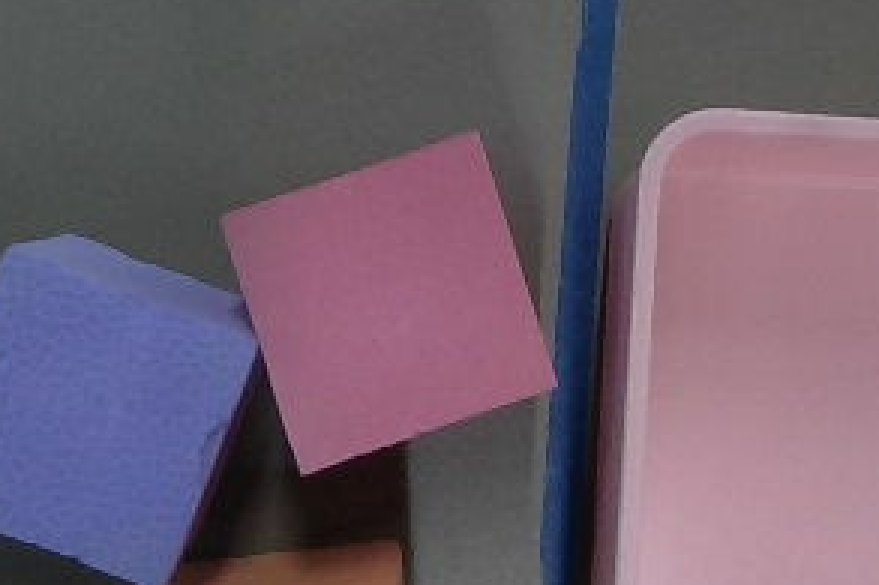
Would you mind estimating how wide the magenta cube located at (388, 301) is? Answer: For the magenta cube located at (388, 301), the width is 5.7 cm.
Estimate, in the real 3D scene, the distance from the magenta cube located at (388, 301) to the purple cube located at (88, 412). Answer: Going straight from the magenta cube located at (388, 301) to the purple cube located at (88, 412) covers 6.8 cm.
In this picture, how far from the camera is the purple cube located at (88, 412)? Answer: In this image, the depth of the purple cube located at (88, 412) is roughly 29.3 cm.
